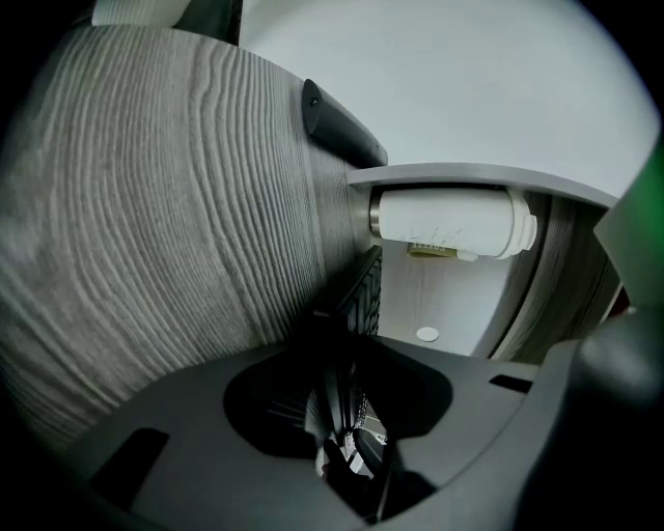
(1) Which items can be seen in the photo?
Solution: White cylindrical container, dark keyboard-like object, dark rounded bar, shelf compartment, wood-grain panel
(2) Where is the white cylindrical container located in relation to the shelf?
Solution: The white cylindrical container is inside the shelf compartment.
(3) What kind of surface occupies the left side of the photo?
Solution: A grey wood-grain surface
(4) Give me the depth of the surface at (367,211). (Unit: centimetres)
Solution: 18.6 cm.
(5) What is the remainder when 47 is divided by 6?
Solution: The remainder is 5.
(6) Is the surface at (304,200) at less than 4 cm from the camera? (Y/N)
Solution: N.
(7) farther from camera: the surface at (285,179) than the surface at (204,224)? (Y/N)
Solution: Y.
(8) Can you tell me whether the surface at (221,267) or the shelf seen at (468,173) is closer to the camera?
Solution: The surface at (221,267).
